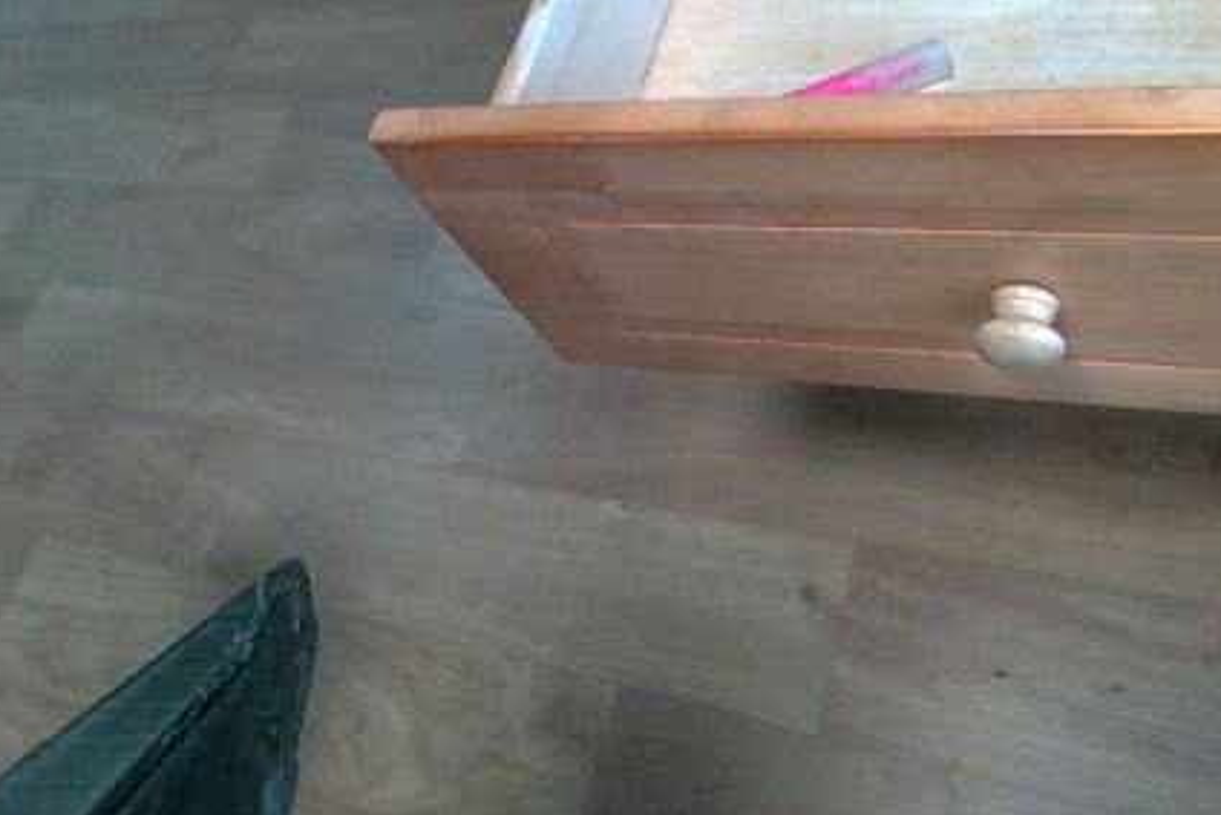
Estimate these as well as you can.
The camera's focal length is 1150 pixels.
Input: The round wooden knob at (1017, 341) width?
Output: 19 mm
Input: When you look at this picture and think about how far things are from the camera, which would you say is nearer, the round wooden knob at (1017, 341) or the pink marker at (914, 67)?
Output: the round wooden knob
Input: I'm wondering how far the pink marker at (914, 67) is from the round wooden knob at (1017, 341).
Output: 136 mm
